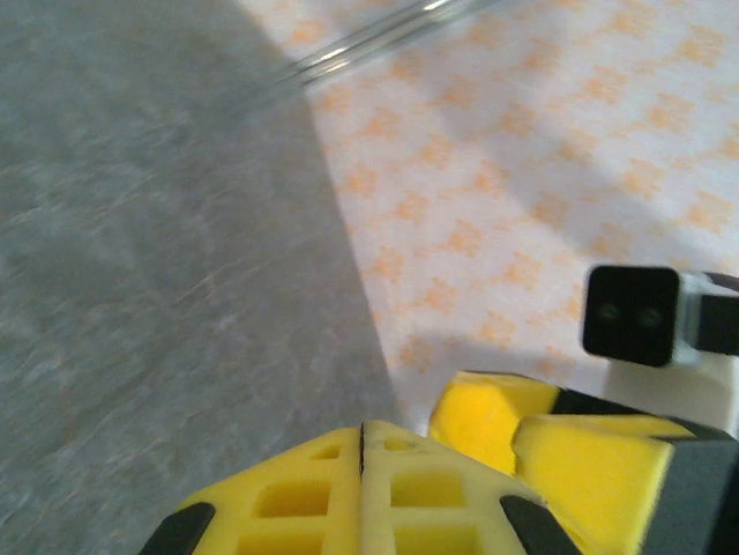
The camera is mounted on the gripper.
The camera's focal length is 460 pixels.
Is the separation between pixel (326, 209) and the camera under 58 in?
yes

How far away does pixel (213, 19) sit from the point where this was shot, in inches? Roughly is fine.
18 in.

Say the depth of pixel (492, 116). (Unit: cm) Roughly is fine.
Depth: 67 cm.

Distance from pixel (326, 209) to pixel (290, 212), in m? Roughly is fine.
They're about 0.13 m apart.

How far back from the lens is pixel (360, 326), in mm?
About 586 mm.

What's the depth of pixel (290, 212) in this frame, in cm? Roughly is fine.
Pixel (290, 212) sits about 48 cm away.

